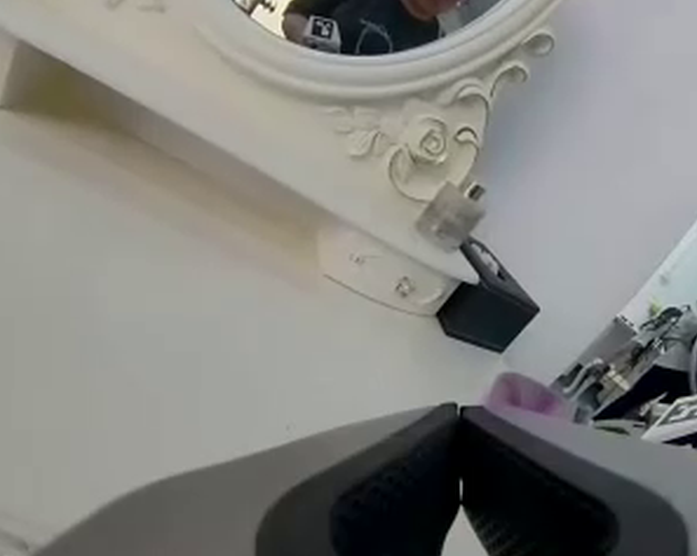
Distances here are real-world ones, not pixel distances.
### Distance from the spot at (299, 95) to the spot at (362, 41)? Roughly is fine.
10cm

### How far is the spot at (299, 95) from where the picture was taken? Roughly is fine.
40cm

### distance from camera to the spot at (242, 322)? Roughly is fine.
30cm

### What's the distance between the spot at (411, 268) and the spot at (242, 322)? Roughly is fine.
20cm

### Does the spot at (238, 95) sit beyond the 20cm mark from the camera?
yes

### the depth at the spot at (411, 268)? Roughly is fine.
42cm

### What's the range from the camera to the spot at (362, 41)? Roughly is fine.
39cm

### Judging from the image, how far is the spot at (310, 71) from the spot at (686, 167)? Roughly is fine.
68cm

